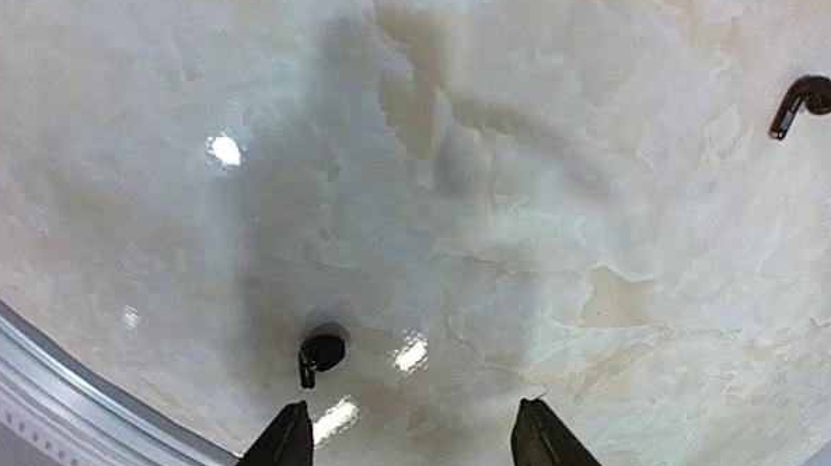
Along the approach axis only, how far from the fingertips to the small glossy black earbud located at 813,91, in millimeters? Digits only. 73
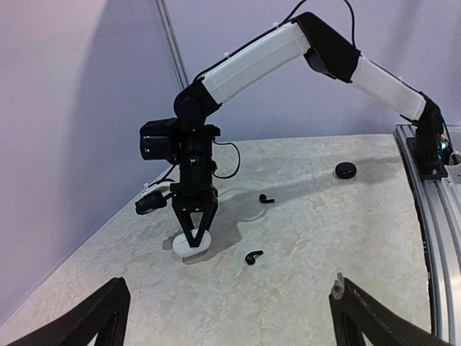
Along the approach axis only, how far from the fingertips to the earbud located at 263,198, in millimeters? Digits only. 371
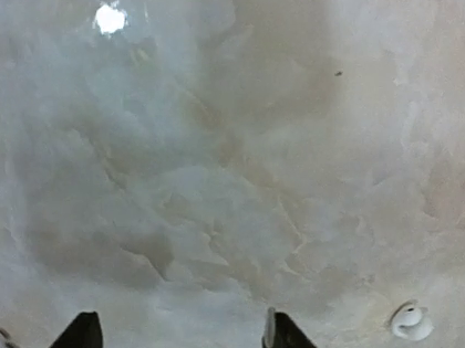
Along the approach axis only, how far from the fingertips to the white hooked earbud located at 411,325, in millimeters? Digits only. 54
